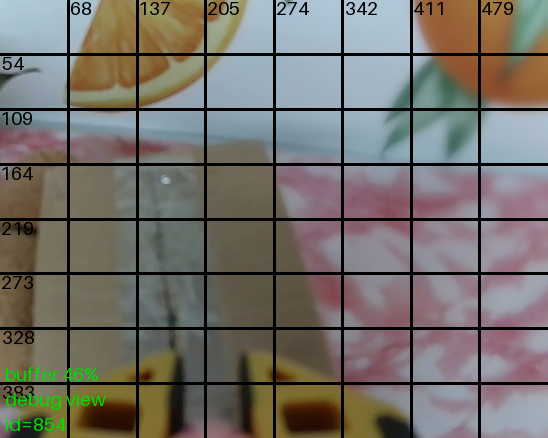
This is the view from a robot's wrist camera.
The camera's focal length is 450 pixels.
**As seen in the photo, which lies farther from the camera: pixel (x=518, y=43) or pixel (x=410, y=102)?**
Pixel (x=410, y=102).

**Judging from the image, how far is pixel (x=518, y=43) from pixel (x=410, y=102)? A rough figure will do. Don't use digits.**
Thirteen centimetres.

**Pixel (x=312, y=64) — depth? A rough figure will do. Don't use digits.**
Forty-one centimetres.

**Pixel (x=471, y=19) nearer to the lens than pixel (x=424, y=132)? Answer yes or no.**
Yes.

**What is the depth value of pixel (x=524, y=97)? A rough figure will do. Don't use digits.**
Forty centimetres.

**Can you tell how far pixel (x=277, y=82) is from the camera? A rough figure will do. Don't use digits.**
Forty-three centimetres.

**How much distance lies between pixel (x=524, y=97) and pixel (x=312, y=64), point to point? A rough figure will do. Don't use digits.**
Twenty-three centimetres.

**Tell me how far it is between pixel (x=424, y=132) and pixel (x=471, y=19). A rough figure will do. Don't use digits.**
Fifteen centimetres.

